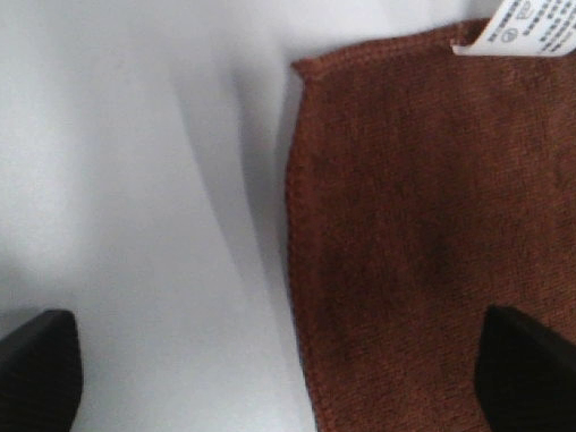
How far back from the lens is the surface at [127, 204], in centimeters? 12.7 centimeters
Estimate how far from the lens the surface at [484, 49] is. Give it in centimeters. 13.6 centimeters
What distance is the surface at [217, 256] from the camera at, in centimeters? 13.4 centimeters
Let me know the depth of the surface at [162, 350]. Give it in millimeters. 133 millimeters
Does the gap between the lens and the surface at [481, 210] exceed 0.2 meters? No
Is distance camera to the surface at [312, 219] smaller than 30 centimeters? Yes
